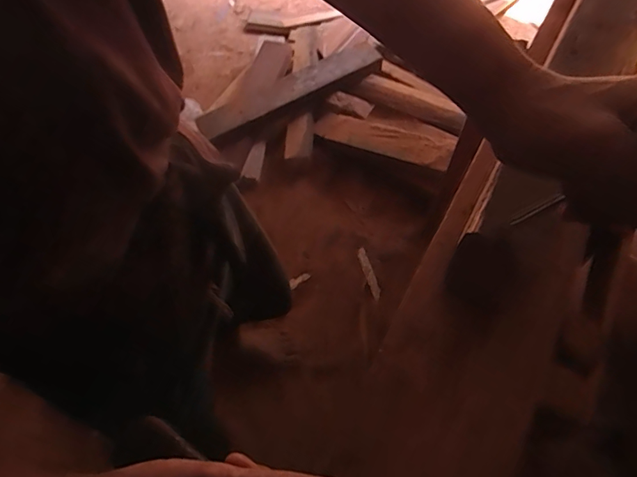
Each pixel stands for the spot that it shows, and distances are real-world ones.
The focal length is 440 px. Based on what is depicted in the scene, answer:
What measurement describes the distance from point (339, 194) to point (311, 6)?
975 mm

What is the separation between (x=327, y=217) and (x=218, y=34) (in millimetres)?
1010

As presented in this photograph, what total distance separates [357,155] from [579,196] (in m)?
1.146

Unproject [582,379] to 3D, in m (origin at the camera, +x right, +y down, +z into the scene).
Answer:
(0.268, 0.143, 0.447)

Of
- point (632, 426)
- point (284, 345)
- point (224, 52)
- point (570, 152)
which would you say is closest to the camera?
point (570, 152)

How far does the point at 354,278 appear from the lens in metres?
1.273

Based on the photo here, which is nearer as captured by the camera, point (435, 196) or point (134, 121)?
point (134, 121)

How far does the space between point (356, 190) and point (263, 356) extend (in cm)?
57.4

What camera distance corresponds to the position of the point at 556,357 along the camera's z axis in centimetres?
45.9

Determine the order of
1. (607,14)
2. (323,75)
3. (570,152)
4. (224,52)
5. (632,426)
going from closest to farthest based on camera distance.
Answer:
(570,152)
(607,14)
(632,426)
(323,75)
(224,52)

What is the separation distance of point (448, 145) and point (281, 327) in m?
0.708

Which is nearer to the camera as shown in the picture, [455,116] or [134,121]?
[134,121]

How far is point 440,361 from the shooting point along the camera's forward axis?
427mm

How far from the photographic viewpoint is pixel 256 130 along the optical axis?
147.4 centimetres

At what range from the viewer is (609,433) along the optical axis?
858mm

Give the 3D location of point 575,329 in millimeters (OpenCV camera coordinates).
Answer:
(277, 98, 475)

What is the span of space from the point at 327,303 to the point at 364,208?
32.4 cm

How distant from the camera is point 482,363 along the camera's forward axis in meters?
0.417

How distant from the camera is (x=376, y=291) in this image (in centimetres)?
124.8

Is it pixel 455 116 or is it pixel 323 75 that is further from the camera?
pixel 323 75

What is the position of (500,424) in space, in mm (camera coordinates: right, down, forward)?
(172, 177, 418)

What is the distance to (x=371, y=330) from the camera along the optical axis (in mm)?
1209

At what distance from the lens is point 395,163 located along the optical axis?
4.334 feet
